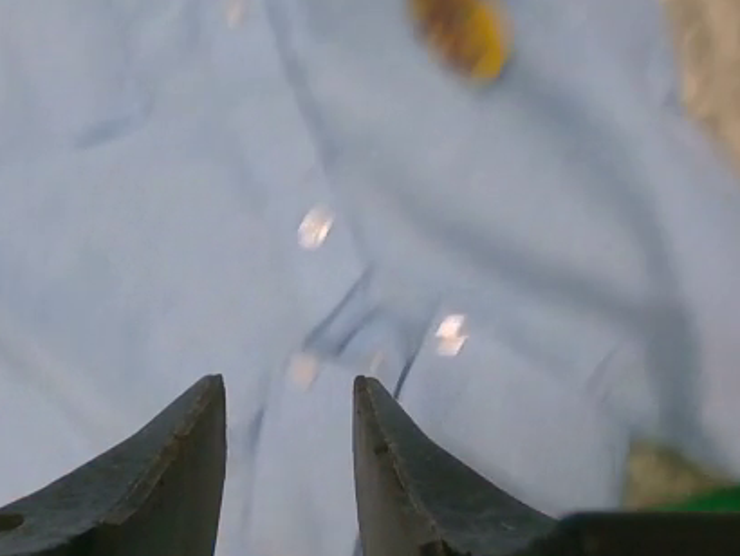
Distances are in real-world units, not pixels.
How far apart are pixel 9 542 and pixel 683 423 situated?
0.294 m

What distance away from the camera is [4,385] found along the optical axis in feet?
0.907

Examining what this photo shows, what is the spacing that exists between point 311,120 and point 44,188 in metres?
0.107

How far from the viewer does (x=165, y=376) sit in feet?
0.876

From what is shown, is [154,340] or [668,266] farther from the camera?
[668,266]

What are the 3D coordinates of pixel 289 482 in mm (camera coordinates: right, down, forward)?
(-32, 81, 276)

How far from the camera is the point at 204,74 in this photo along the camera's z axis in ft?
0.899

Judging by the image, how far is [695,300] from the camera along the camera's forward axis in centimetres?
29.8

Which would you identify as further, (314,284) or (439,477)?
(314,284)

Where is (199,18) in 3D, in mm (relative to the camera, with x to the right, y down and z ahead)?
(-66, -101, 274)

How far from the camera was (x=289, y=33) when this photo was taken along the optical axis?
278mm

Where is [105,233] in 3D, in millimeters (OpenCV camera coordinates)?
(-102, -17, 267)

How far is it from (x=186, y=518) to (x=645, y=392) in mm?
243

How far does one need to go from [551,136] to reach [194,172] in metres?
0.140

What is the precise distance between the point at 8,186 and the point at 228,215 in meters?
0.085

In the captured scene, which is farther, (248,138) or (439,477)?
(248,138)

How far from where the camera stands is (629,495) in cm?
30.8

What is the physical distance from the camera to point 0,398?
0.278m

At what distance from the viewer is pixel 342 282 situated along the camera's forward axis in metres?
0.279

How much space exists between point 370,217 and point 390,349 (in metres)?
0.053

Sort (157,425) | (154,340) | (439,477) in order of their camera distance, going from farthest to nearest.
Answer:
(154,340) > (157,425) > (439,477)

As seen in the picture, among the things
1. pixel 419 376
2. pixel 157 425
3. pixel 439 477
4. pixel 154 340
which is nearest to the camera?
pixel 439 477

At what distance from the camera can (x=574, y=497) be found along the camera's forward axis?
30.7 cm
